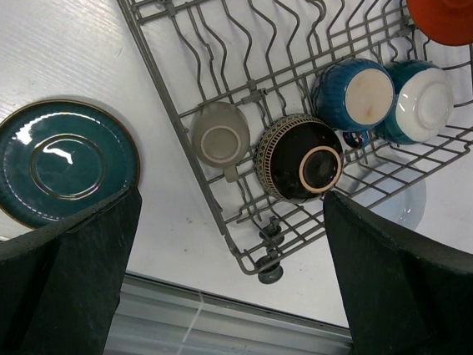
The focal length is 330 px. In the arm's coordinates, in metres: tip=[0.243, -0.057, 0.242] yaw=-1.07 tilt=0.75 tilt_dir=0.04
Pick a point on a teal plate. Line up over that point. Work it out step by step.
Teal plate: at (58, 156)
Spot straight below the gripper: (159, 127)
Error right in the image ≈ -0.101 m
Error up in the image ≈ -0.024 m
Image right, in the arm's axes = (cos(yaw), sin(yaw)) = (cos(-1.07), sin(-1.07)) = (0.480, -0.877)
Image up, in the arm's axes = (-sin(yaw), cos(yaw)) = (0.877, 0.480)
Move = error right · image right + error up · image up = -0.101 · (0.480, -0.877) + (-0.024) · (0.877, 0.480) = (-0.070, 0.077) m
Target = tip + move = (0.243, -0.057) + (-0.070, 0.077) = (0.173, 0.020) m
Length of the move = √((-0.070)² + 0.077²) = 0.104 m
Lined up already (within 0.02 m)? 0.104 ≥ 0.02, so no
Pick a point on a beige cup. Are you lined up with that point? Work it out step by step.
Beige cup: at (220, 129)
Spot straight below the gripper: (159, 127)
Error right in the image ≈ 0.050 m
Error up in the image ≈ 0.004 m
Image right, in the arm's axes = (cos(yaw), sin(yaw)) = (cos(-1.07), sin(-1.07)) = (0.480, -0.877)
Image up, in the arm's axes = (-sin(yaw), cos(yaw)) = (0.877, 0.480)
Move = error right · image right + error up · image up = 0.050 · (0.480, -0.877) + 0.004 · (0.877, 0.480) = (0.028, -0.042) m
Target = tip + move = (0.243, -0.057) + (0.028, -0.042) = (0.271, -0.099) m
Length of the move = √(0.028² + (-0.042)²) = 0.050 m
Lined up (within 0.02 m)? 0.050 ≥ 0.02, so no
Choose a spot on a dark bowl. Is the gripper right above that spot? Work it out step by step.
Dark bowl: at (298, 162)
Spot straight below the gripper: (159, 127)
Error right in the image ≈ 0.136 m
Error up in the image ≈ -0.033 m
Image right, in the arm's axes = (cos(yaw), sin(yaw)) = (cos(-1.07), sin(-1.07)) = (0.480, -0.877)
Image up, in the arm's axes = (-sin(yaw), cos(yaw)) = (0.877, 0.480)
Move = error right · image right + error up · image up = 0.136 · (0.480, -0.877) + (-0.033) · (0.877, 0.480) = (0.036, -0.135) m
Target = tip + move = (0.243, -0.057) + (0.036, -0.135) = (0.279, -0.192) m
Length of the move = √(0.036² + (-0.135)²) = 0.140 m
Lined up (within 0.02 m)? 0.140 ≥ 0.02, so no
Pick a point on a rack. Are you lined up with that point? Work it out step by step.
Rack: at (242, 29)
Spot straight below the gripper: (159, 127)
Error right in the image ≈ 0.093 m
Error up in the image ≈ 0.107 m
Image right, in the arm's axes = (cos(yaw), sin(yaw)) = (cos(-1.07), sin(-1.07)) = (0.480, -0.877)
Image up, in the arm's axes = (-sin(yaw), cos(yaw)) = (0.877, 0.480)
Move = error right · image right + error up · image up = 0.093 · (0.480, -0.877) + 0.107 · (0.877, 0.480) = (0.138, -0.030) m
Target = tip + move = (0.243, -0.057) + (0.138, -0.030) = (0.381, -0.087) m
Length of the move = √(0.138² + (-0.030)²) = 0.141 m
Lined up (within 0.02 m)? 0.141 ≥ 0.02, so no
